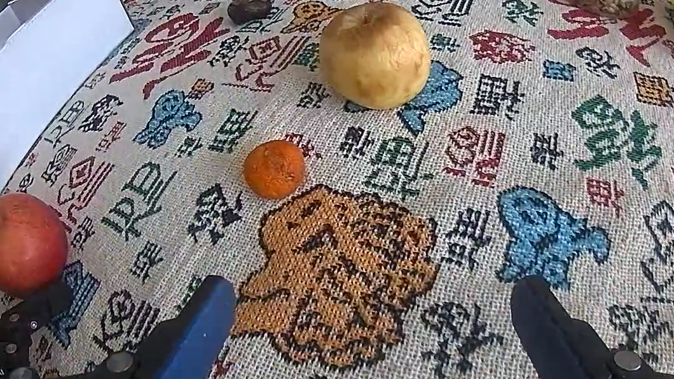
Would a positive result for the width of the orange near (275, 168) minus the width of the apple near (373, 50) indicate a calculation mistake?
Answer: yes
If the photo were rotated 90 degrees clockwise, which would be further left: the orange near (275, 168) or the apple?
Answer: the orange
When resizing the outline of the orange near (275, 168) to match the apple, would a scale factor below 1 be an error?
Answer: yes
